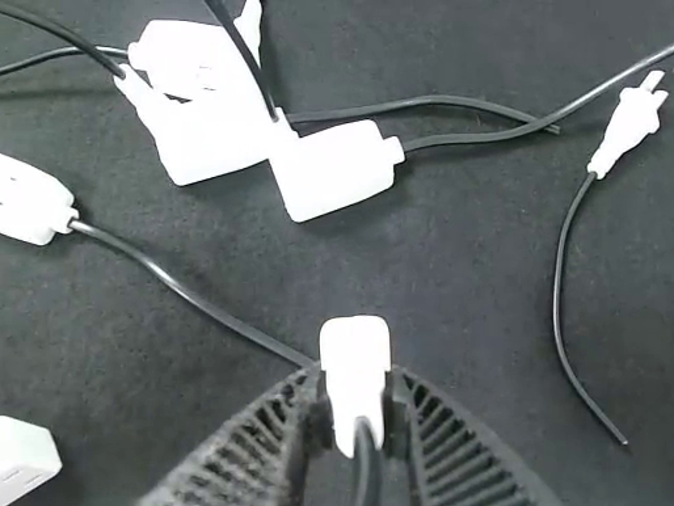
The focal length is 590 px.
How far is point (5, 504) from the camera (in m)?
0.223
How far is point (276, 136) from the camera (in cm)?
26.2
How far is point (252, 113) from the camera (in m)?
0.260
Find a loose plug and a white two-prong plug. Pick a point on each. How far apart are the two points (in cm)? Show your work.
Loose plug: at (631, 118), depth ≈ 26.0 cm
White two-prong plug: at (356, 358), depth ≈ 13.1 cm
Difference in the image plane ≈ 14.6 cm
Depth difference = 26.0 − 13.1 = 12.9 cm
Distance = √(difference in the image plane² + depth difference²) = √(14.6² + 12.9²) = 19.5 cm
